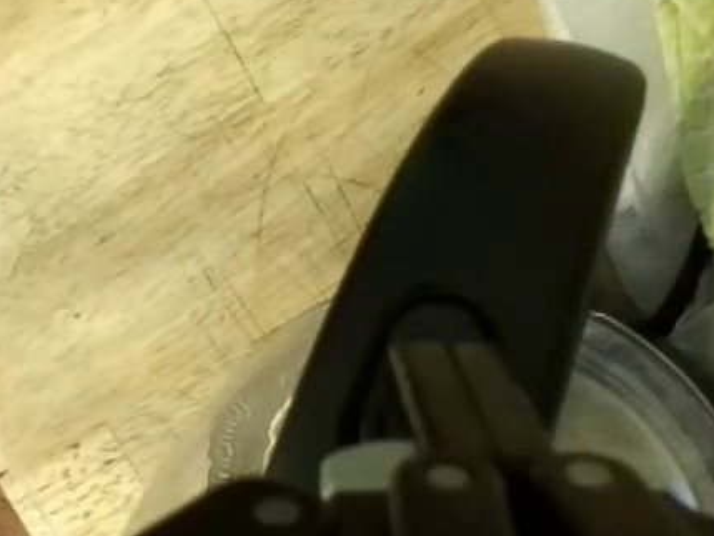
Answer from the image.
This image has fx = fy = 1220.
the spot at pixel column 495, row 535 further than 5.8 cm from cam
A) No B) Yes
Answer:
B)
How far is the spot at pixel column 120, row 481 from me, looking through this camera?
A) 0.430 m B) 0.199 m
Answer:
A)
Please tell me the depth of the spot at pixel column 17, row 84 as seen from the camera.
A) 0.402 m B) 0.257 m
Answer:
A)
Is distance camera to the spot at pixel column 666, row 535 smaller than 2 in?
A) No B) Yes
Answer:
A)
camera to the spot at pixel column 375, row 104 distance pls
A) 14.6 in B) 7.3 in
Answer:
A)
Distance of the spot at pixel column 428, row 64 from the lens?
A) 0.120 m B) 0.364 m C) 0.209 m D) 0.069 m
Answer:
B)
